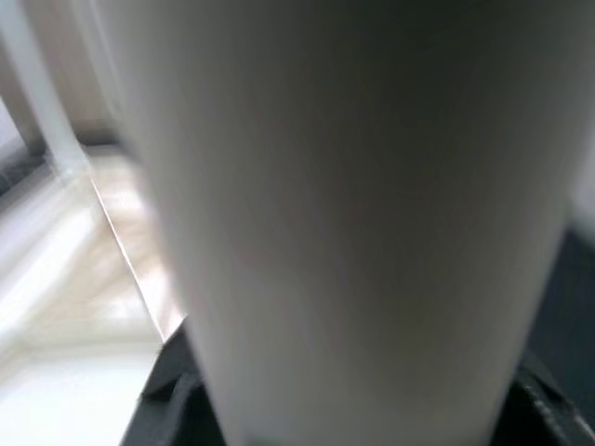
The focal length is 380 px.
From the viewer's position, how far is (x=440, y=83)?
3.8cm

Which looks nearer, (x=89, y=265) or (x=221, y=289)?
(x=221, y=289)

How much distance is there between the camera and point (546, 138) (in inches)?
1.66

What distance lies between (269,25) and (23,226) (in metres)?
0.500

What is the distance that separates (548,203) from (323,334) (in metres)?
0.033

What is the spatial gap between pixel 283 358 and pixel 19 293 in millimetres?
391

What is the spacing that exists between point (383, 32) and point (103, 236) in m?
0.446

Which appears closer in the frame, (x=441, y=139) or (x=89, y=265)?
(x=441, y=139)

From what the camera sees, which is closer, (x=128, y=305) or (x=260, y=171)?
(x=260, y=171)

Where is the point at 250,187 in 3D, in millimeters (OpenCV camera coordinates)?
(-6, -4, 46)

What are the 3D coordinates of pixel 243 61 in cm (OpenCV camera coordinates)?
(-0.6, -1.7, 4.1)

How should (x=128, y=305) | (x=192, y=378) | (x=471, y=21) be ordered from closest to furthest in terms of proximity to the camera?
(x=471, y=21) < (x=192, y=378) < (x=128, y=305)

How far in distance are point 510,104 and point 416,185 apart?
13 millimetres

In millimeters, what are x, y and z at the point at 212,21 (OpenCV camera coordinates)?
(-9, -21, 39)

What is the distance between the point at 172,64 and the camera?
0.143 feet

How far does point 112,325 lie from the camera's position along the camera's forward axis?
304mm

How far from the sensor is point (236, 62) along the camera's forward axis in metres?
0.041

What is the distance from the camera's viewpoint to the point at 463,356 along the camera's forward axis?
54mm

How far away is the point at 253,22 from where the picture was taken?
3.9cm

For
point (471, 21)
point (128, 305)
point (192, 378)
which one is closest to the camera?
point (471, 21)

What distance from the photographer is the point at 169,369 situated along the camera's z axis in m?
0.067

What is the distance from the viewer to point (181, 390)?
0.062 metres
